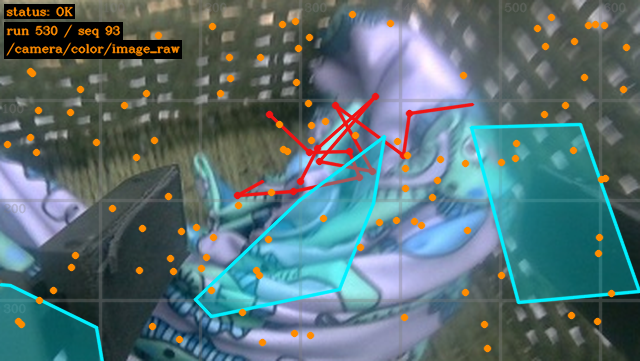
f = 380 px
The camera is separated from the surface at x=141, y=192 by 7.5 centimeters.
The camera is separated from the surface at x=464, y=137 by 11.2 centimeters.
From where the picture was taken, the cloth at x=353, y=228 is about 10.4 centimeters away.
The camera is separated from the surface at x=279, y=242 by 11.3 centimeters.
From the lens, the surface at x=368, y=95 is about 13.1 centimeters away.
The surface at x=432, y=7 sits 15.0 centimeters from the camera.
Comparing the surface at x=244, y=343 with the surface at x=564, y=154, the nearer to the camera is the surface at x=244, y=343.
